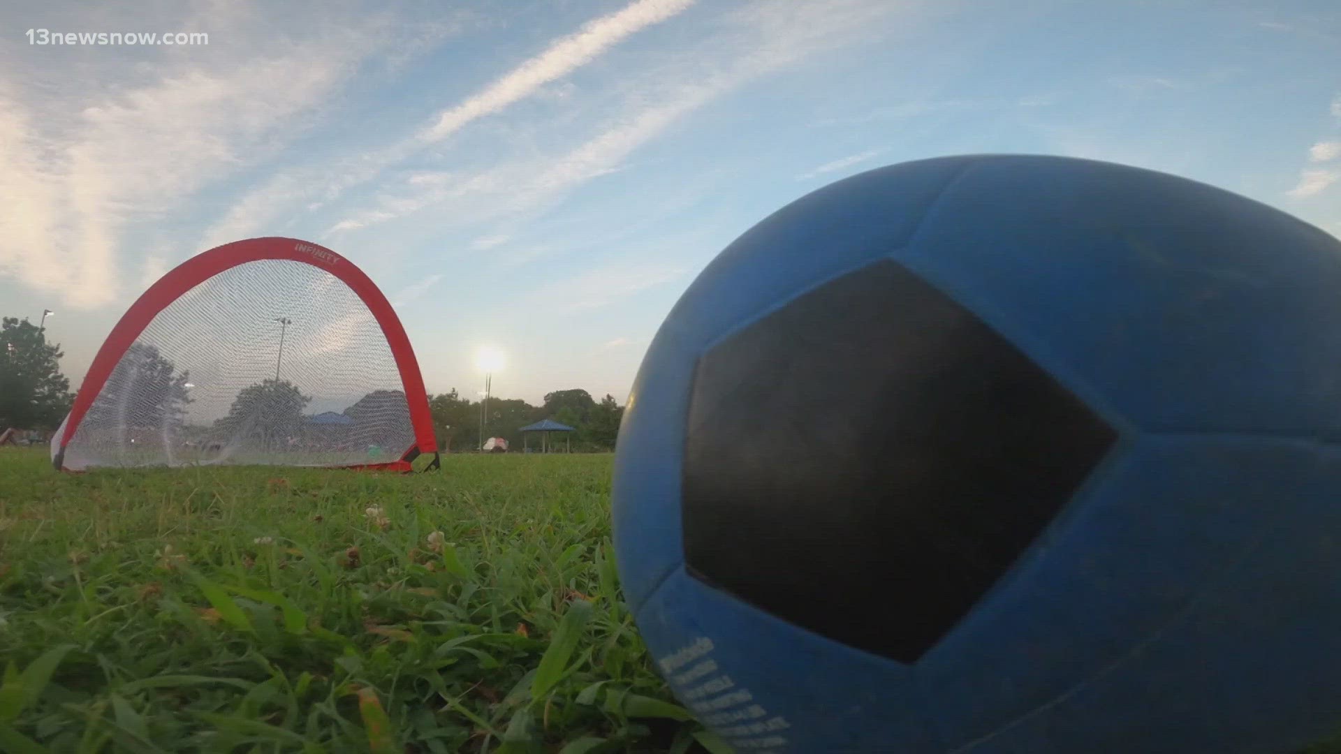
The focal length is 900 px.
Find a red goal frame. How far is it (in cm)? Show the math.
Location: (230, 260)
Opposite edges: (117, 322), (409, 341)
Size in the image = √((409 - 117)² + (341 - 322)²) = 293 px
Real size ≈ 94.6 cm
Depth = focal length × real size / size in the image = 900 × 94.6 / 293 = 290.6 cm
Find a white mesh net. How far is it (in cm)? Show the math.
Location: (252, 380)
Opposite edges: (89, 410), (392, 356)
Size in the image = √((392 - 89)² + (410 - 356)²) = 308 px
Real size ≈ 99.8 cm
Depth = focal length × real size / size in the image = 900 × 99.8 / 308 = 291.6 cm
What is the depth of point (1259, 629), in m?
0.775
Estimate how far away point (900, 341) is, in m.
0.801
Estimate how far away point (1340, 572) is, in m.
0.782
